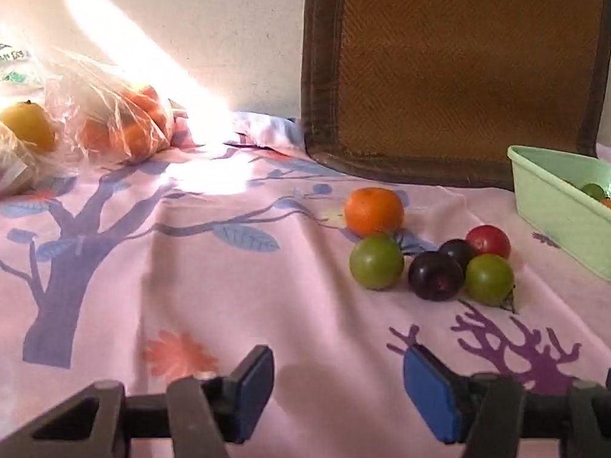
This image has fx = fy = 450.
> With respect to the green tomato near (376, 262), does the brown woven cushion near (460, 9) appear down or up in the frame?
Up.
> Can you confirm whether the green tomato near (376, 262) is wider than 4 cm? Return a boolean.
False
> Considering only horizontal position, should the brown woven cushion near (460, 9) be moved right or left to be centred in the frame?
Left.
